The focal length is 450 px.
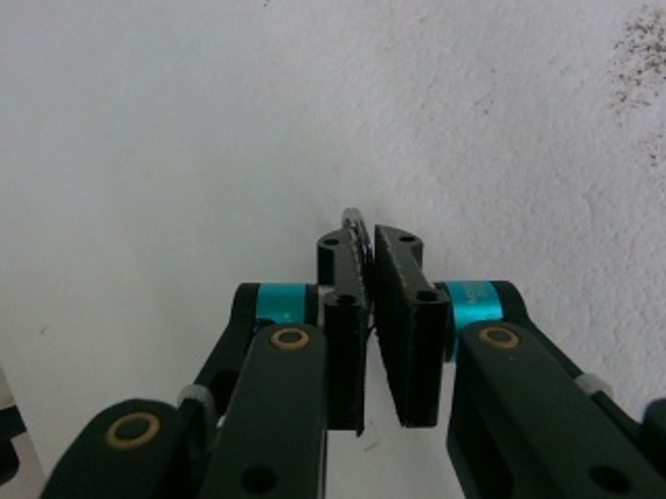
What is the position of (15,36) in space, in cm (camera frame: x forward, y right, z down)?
(15.1, -11.0, -7.4)

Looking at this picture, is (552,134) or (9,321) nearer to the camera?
(552,134)

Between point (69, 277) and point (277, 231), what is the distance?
71mm

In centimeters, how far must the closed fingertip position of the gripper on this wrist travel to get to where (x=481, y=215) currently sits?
4.1

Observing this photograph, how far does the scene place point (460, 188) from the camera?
0.127 m

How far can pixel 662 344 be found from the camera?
11.7 cm

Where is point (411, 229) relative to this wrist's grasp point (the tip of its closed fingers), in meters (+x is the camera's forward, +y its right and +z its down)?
(0.016, 0.017, -0.012)

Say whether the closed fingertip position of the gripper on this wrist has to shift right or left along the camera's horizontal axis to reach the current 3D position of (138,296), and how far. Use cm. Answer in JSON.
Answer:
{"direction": "left", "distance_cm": 6.6}

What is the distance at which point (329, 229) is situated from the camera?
13.2cm

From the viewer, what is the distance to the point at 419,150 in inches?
5.07

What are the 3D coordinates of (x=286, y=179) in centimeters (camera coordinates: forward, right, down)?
(13.4, -1.4, -2.1)

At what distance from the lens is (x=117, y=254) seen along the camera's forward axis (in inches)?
5.57

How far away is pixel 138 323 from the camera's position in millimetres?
139

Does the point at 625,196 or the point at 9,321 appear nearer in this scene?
the point at 625,196

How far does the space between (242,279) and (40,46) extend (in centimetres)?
10.8

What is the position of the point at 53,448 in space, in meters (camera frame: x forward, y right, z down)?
(0.142, -0.090, 0.064)

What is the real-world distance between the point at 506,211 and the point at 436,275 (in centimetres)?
2.6

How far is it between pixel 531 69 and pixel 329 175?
6.3 centimetres

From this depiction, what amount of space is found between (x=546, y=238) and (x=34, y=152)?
16.2 centimetres

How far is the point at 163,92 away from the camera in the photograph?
5.58 inches

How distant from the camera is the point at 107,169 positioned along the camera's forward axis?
0.143m

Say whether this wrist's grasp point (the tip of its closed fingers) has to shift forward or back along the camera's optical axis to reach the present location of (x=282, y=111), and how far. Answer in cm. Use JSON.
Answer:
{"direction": "forward", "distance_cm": 2.3}

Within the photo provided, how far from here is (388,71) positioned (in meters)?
0.131

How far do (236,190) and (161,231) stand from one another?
0.027m
